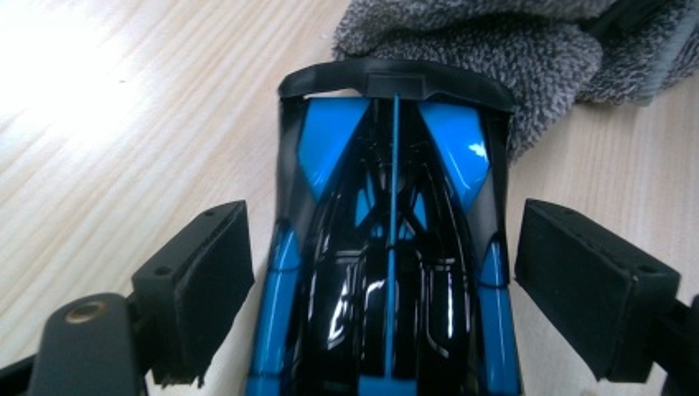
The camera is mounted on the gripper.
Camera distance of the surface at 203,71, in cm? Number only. 15.0
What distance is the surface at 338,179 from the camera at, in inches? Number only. 3.5
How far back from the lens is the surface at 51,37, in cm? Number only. 15.7
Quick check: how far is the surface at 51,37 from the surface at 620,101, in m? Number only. 0.238
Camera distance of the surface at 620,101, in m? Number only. 0.135
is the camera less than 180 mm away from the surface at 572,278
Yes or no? Yes.
